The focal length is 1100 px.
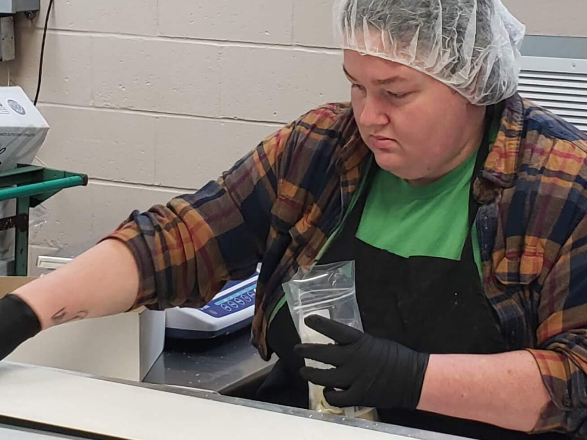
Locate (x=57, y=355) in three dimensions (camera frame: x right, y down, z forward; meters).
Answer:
(-0.38, 0.22, 1.81)

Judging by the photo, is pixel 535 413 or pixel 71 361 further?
pixel 71 361

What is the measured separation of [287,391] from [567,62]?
1188mm

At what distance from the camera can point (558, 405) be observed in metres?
1.42

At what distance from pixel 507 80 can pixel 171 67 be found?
4.69 ft

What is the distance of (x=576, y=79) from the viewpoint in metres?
2.49

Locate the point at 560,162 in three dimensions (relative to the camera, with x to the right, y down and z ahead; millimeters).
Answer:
(373, -80, 1524)

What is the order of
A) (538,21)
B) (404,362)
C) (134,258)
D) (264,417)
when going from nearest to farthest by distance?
(264,417), (404,362), (134,258), (538,21)

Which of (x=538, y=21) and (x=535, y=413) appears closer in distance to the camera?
(x=535, y=413)

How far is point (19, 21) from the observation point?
9.77 feet

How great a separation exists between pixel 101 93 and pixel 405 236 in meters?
1.51

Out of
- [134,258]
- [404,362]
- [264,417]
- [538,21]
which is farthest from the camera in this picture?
[538,21]

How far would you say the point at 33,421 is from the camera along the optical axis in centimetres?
104

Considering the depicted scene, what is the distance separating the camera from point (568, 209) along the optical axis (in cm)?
150

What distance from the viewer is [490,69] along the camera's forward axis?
5.11 ft

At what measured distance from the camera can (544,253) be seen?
151 cm

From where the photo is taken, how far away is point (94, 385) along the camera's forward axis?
3.74 feet

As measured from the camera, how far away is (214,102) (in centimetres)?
283

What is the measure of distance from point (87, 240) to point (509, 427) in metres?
1.83

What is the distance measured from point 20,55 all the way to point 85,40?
0.20 m

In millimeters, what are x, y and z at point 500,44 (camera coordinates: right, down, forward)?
(299, -253, 1568)

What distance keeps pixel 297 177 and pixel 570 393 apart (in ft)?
1.78

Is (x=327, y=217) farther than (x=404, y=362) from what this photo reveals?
Yes
